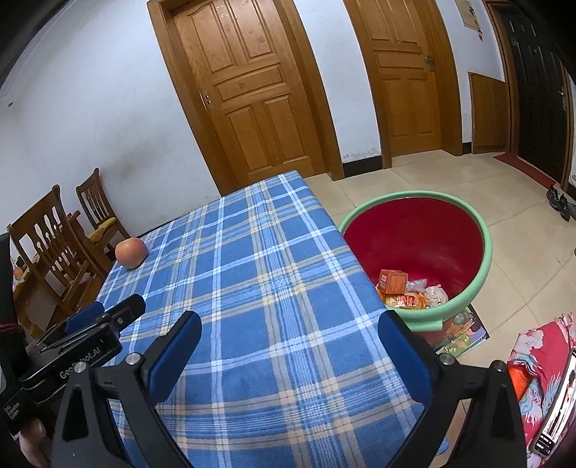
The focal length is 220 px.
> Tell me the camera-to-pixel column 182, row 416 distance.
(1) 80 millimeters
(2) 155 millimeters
2
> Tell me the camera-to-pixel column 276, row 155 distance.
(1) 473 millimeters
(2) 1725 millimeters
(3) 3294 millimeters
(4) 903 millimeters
2
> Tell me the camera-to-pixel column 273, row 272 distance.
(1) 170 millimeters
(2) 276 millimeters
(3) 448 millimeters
2
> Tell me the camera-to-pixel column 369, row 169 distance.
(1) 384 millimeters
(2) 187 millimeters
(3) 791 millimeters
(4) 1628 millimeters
4
